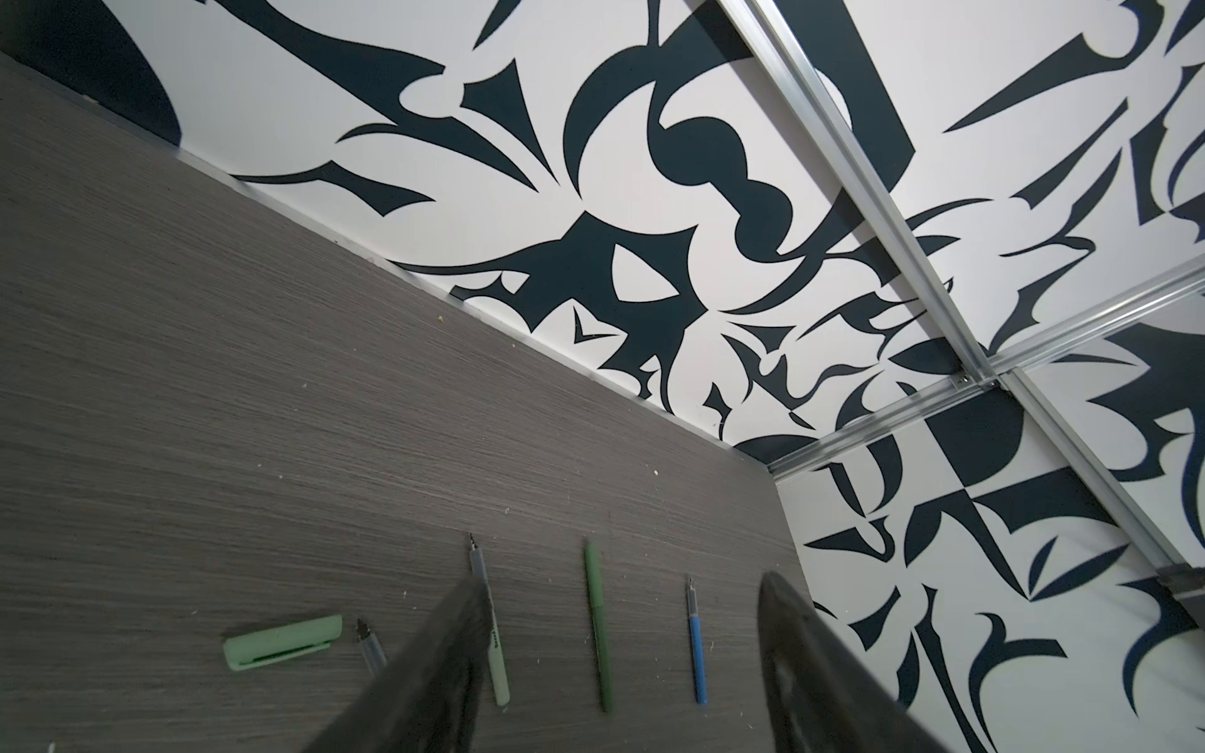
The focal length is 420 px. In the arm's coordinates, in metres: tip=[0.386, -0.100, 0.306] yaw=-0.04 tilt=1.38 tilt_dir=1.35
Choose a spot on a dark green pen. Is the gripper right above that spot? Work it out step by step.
Dark green pen: pixel (599, 625)
Spot straight below the gripper: below the picture
Error right in the picture ≈ 0.235 m
Error up in the picture ≈ 0.110 m
Picture right, in the arm's axes = (cos(yaw), sin(yaw)) = (cos(-0.04), sin(-0.04)) = (0.999, -0.040)
Picture up, in the arm's axes = (-sin(yaw), cos(yaw)) = (0.040, 0.999)
Move = error right · picture right + error up · picture up = 0.235 · (0.999, -0.040) + 0.110 · (0.040, 0.999) = (0.239, 0.100) m
Target = tip + move = (0.386, -0.100) + (0.239, 0.100) = (0.625, 0.000) m
Distance to move = √(0.239² + 0.100²) = 0.259 m
Lined up (within 0.02 m)? 0.259 ≥ 0.02, so no
